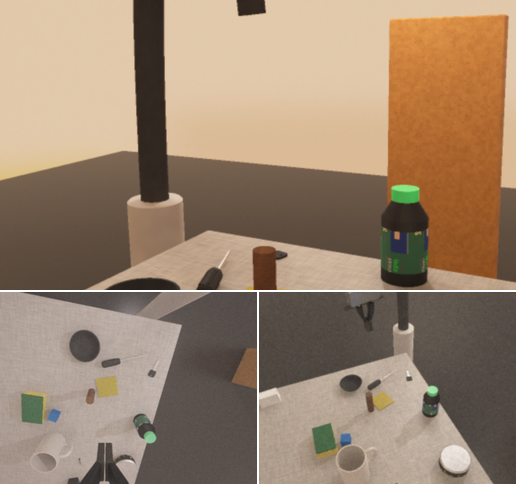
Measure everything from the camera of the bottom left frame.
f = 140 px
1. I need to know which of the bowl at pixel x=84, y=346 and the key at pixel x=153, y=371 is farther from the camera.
The key is further away.
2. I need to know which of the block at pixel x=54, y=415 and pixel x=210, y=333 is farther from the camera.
Pixel x=210, y=333 is further away.
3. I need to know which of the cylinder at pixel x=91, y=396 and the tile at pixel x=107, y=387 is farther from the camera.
The tile is further away.
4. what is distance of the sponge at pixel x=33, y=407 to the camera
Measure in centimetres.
37.3 cm.
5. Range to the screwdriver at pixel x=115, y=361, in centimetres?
40.0 cm.
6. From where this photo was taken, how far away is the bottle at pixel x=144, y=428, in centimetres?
40.5 cm.
